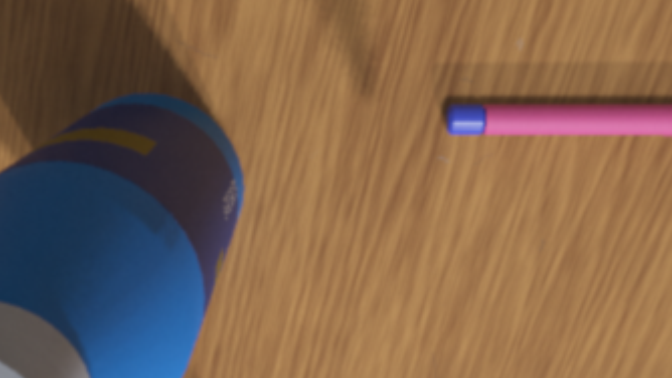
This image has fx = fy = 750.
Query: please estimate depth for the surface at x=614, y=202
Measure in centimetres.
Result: 21.2
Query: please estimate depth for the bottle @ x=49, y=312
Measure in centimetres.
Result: 10.7
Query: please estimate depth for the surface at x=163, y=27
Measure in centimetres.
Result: 19.7
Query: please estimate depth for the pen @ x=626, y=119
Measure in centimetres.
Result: 19.7
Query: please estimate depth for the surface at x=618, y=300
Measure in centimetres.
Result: 22.1
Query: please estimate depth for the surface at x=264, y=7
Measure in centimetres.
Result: 19.5
